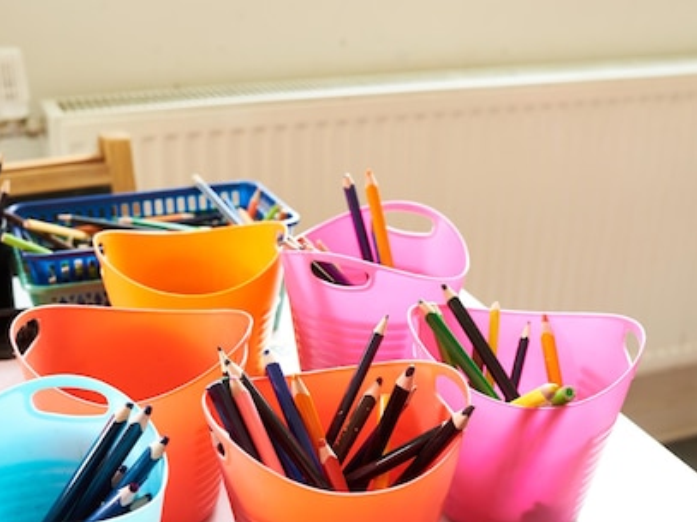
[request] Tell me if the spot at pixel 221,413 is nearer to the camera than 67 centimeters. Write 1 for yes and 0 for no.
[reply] 0
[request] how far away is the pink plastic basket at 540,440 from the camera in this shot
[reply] Approx. 96.4 centimeters.
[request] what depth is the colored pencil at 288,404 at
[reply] Approx. 93.6 centimeters.
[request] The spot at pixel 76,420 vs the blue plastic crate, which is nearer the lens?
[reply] The spot at pixel 76,420.
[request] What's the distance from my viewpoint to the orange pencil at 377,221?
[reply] Approx. 116.7 centimeters.
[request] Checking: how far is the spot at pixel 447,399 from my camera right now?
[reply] Approx. 98.1 centimeters.
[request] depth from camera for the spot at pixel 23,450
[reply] Approx. 95.6 centimeters.
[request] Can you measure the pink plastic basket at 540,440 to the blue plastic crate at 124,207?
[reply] Approx. 54.6 centimeters.
